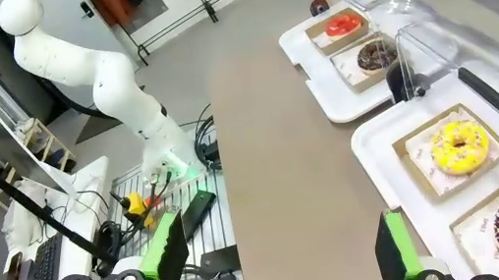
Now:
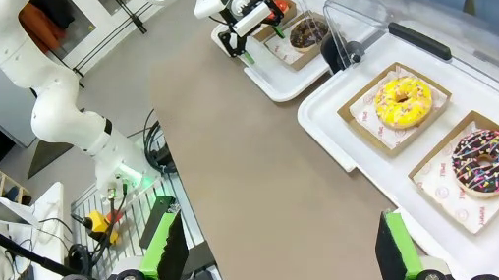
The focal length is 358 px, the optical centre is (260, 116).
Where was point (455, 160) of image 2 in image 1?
[498, 219]
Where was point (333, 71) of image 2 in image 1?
[395, 100]
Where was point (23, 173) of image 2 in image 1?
[72, 137]
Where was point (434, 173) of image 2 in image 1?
[475, 227]
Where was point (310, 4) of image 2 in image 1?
[383, 27]
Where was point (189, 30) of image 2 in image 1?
[258, 29]
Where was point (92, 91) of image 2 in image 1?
[156, 70]
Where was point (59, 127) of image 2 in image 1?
[114, 103]
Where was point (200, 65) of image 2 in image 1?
[264, 68]
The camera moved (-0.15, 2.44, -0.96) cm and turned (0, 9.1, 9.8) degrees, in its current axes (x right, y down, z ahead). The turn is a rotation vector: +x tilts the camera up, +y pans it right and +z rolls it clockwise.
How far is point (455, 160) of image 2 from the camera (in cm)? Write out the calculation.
Same point in image 1: (498, 219)
Lens distortion: too large to triangulate
Depth by eye ≈ 42.1 cm
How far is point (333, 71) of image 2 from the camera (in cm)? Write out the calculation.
Same point in image 1: (395, 100)
Lens distortion: too large to triangulate
Depth by eye ≈ 66.8 cm
